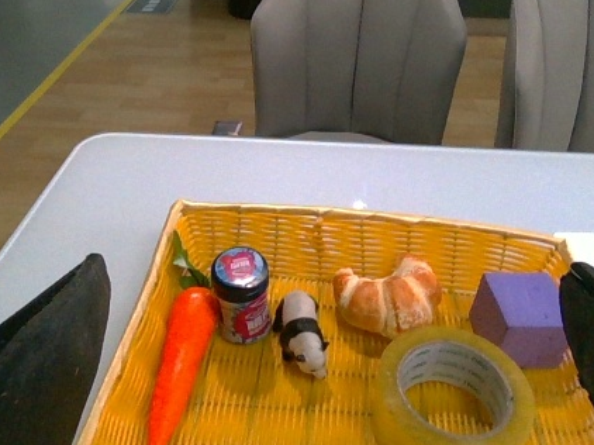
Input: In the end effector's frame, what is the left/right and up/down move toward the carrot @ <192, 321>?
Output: 8.0 cm left; 28.1 cm down
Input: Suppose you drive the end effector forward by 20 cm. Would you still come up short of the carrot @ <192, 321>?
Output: yes
